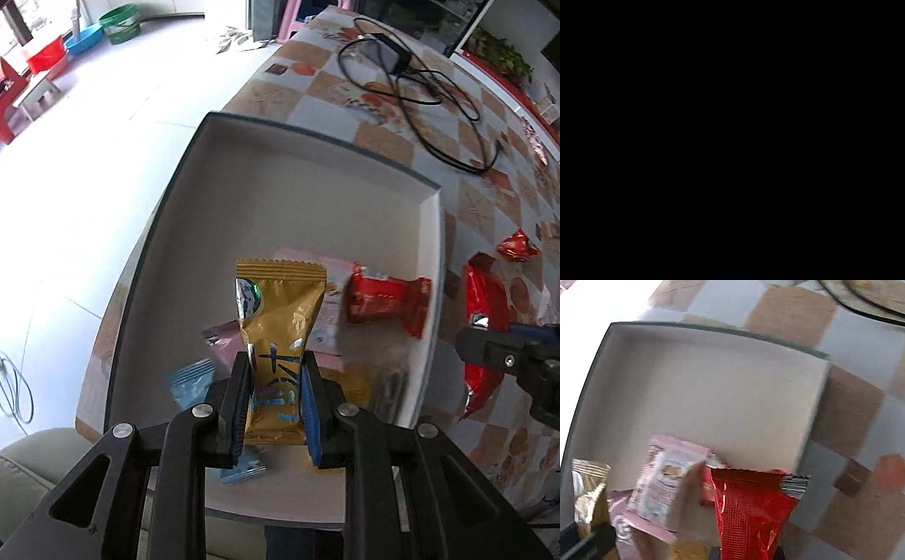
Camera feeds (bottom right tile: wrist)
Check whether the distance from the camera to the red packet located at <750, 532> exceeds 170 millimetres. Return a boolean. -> False
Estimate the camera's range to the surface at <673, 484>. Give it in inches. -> 7 inches.
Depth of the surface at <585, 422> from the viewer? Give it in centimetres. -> 23 centimetres.
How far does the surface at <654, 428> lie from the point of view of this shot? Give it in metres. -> 0.23 metres.
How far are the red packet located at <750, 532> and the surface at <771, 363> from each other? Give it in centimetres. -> 15 centimetres.
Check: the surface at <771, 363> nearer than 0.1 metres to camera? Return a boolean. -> False
